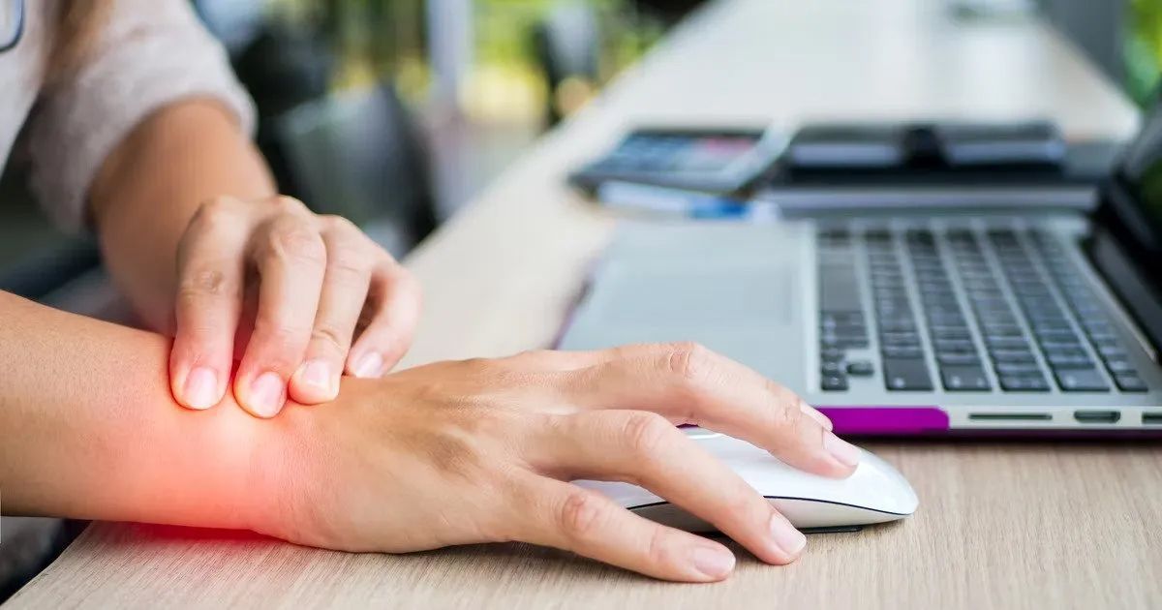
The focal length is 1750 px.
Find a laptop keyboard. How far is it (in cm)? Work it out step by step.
Pixel: (964, 315)
Edge pixels: (820, 291), (1122, 345)
Size in pixels = sqrt((1122 - 820)^2 + (345 - 291)^2) = 307 px
True size ≈ 10.5 cm
Depth = focal length * true size / size in pixels = 1750 * 10.5 / 307 = 59.9 cm
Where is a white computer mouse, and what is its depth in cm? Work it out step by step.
Pixel: (784, 490)
Edge pixels: (575, 481), (914, 493)
Size in pixels = sqrt((914 - 575)^2 + (493 - 481)^2) = 339 px
True size ≈ 9.5 cm
Depth = focal length * true size / size in pixels = 1750 * 9.5 / 339 = 49.0 cm
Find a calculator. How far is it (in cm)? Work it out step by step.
Pixel: (686, 161)
Edge pixels: (569, 176), (780, 153)
Size in pixels = sqrt((780 - 569)^2 + (176 - 153)^2) = 212 px
True size ≈ 10.6 cm
Depth = focal length * true size / size in pixels = 1750 * 10.6 / 212 = 87.5 cm
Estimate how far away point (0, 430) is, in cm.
49.1
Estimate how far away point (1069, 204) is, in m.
0.77
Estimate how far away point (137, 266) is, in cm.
66.0
